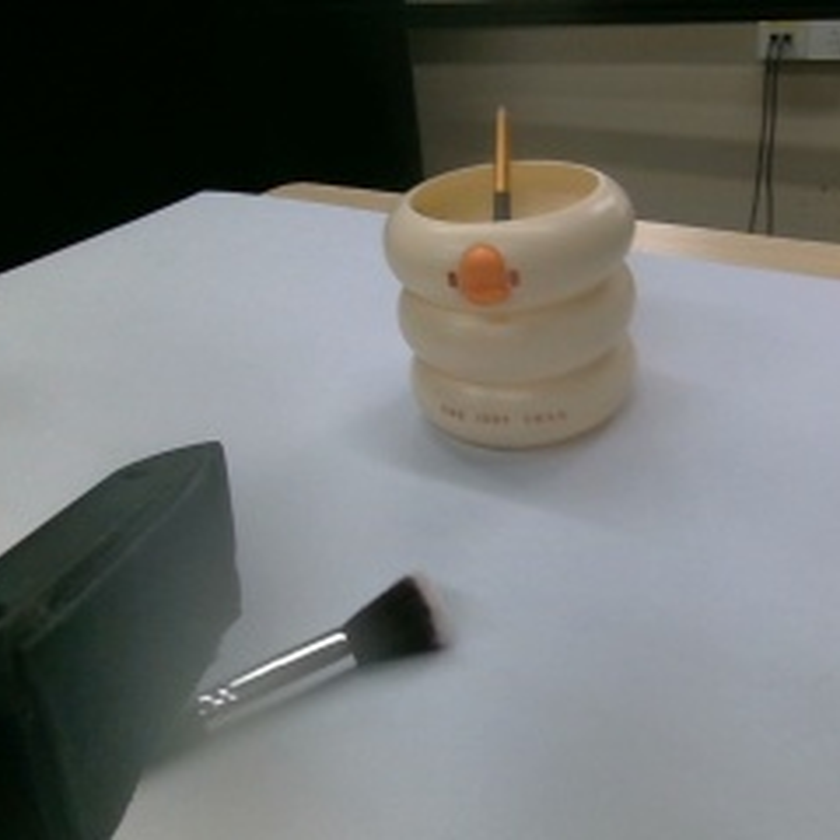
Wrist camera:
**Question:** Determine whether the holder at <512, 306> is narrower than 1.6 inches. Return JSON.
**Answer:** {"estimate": false}

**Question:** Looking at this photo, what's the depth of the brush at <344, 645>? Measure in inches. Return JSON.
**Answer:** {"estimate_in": 9.3}

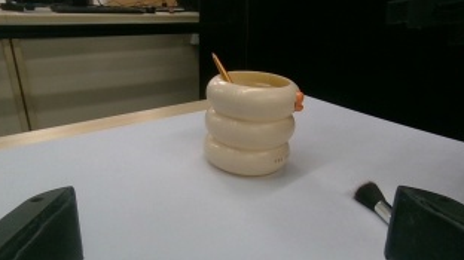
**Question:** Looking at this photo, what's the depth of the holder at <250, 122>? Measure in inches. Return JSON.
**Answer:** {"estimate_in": 13.1}

